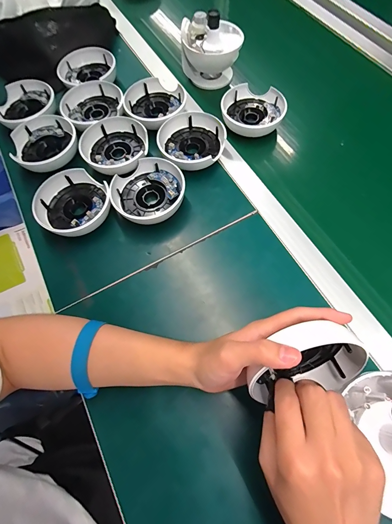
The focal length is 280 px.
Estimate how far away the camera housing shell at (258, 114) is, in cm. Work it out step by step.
Endpoints: (221, 110), (287, 110)
Physical span ≈ 12.7 cm
Span in pixels = 287 - 221 = 66 px
Distance from the camera = focal length × physical span / span in pixels = 280 × 12.7 / 66 = 53.9 cm
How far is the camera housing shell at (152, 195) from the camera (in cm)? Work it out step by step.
Endpoints: (109, 191), (185, 191)
Physical span ≈ 12.4 cm
Span in pixels = 185 - 109 = 76 px
Distance from the camera = focal length × physical span / span in pixels = 280 × 12.4 / 76 = 45.7 cm
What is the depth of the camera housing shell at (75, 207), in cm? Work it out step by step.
Endpoints: (31, 203), (110, 203)
Physical span ≈ 12.8 cm
Span in pixels = 110 - 31 = 79 px
Distance from the camera = focal length × physical span / span in pixels = 280 × 12.8 / 79 = 45.4 cm
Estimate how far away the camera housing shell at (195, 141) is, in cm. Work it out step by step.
Endpoints: (156, 140), (226, 140)
Physical span ≈ 12.5 cm
Span in pixels = 226 - 156 = 70 px
Distance from the camera = focal length × physical span / span in pixels = 280 × 12.5 / 70 = 50.0 cm
